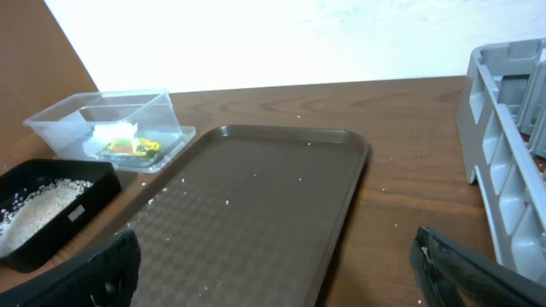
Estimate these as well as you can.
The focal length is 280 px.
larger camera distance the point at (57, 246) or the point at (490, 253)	The point at (57, 246).
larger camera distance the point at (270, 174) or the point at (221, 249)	The point at (270, 174).
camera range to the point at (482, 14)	0.44 metres.
